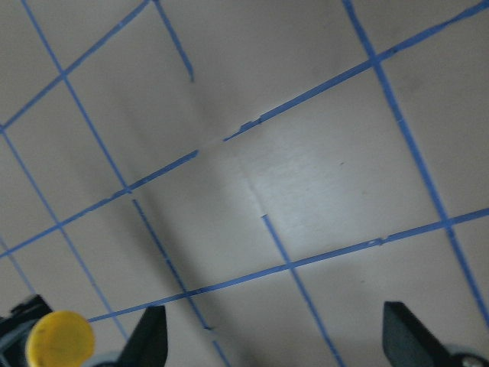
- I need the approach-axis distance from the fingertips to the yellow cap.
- 91 mm.
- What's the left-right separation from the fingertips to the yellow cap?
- Left 146 mm.
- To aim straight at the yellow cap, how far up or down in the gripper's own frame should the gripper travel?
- Down 62 mm.
